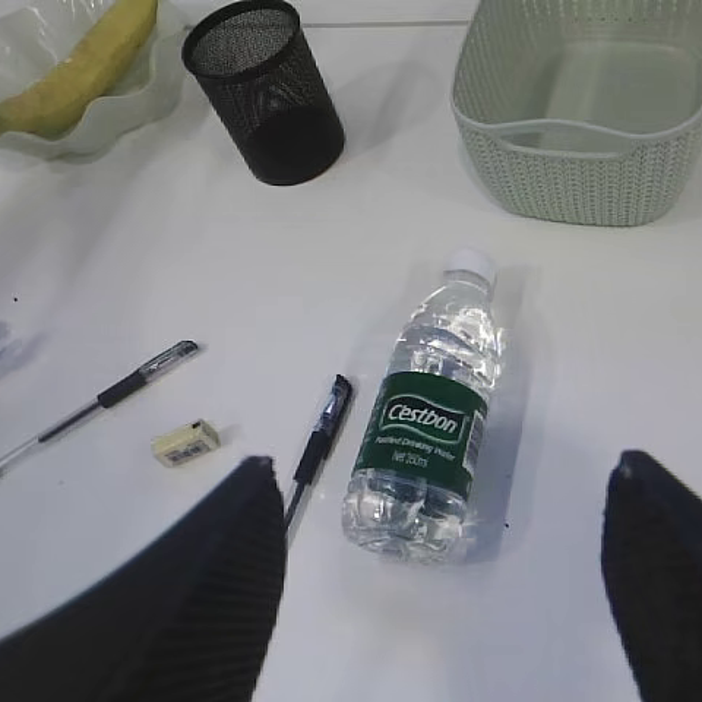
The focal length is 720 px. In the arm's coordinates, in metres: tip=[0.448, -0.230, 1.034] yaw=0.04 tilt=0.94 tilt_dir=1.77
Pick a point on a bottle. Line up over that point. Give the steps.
Bottle: pixel (423, 423)
Going straight down, the gripper lands at: (544, 626)
Offset right in the image ≈ -0.048 m
Offset up in the image ≈ 0.088 m
Image right, in the arm's axes = (cos(yaw), sin(yaw)) = (cos(0.04), sin(0.04)) = (0.999, 0.040)
Image up, in the arm's axes = (-sin(yaw), cos(yaw)) = (-0.040, 0.999)
Move = offset right × image right + offset up × image up = -0.048 × (0.999, 0.040) + 0.088 × (-0.040, 0.999) = (-0.051, 0.086) m
New position = tip + move = (0.448, -0.230) + (-0.051, 0.086) = (0.397, -0.144) m
Length of the move = √((-0.051)² + 0.086²) = 0.100 m
Lined up already (within 0.02 m)? 0.100 ≥ 0.02, so no
